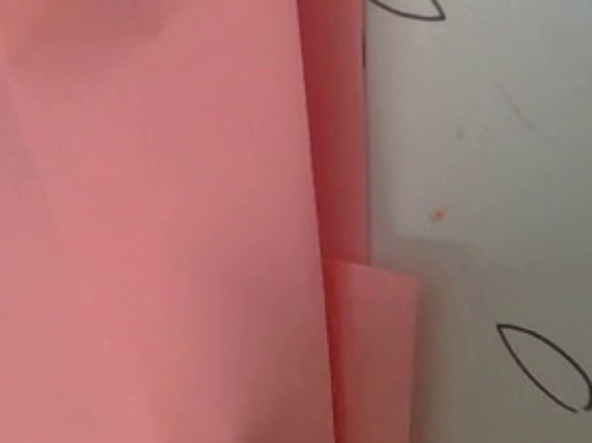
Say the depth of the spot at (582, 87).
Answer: 6.9 centimetres
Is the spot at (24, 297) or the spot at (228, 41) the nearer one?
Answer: The spot at (228, 41)
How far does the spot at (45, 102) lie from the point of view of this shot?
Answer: 9.5 centimetres
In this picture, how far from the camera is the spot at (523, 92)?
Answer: 7.1 centimetres
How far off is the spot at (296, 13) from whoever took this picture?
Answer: 7.7 centimetres
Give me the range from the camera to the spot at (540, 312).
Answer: 7.4 centimetres
